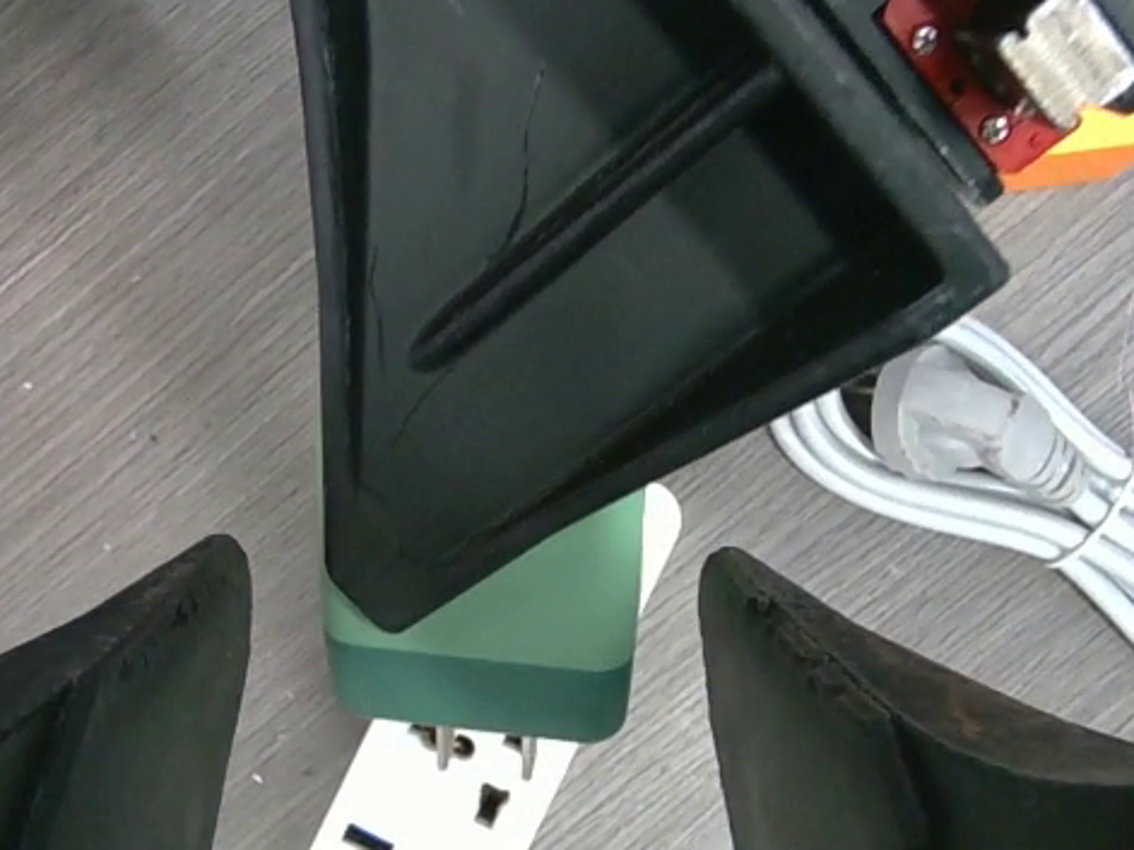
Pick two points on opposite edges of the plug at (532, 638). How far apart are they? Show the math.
Physical size ~ 4.1 cm
Edge pixels: (339, 692), (638, 610)
Size in the image = sqrt((638 - 339)**2 + (692 - 610)**2) = 310 px
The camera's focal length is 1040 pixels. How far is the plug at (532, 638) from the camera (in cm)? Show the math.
Depth = focal length * physical size / size in the image = 1040 * 4.1 / 310 = 13.8 cm
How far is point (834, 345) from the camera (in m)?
0.09
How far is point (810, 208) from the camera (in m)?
0.09
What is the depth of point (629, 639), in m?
0.13
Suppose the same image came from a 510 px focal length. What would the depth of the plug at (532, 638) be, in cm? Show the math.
Depth = focal length * physical size / size in the image = 510 * 4.1 / 310 = 6.7 cm
